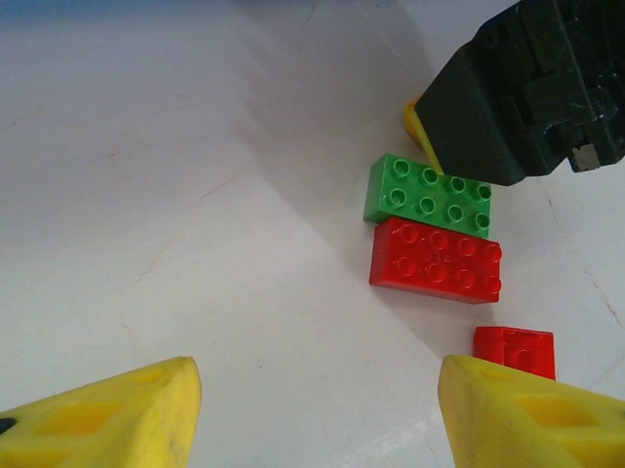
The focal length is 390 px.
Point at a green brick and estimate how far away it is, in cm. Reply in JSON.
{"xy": [406, 189], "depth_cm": 19.2}
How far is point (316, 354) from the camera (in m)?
0.181
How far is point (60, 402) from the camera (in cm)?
7.0
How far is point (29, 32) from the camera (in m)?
0.181
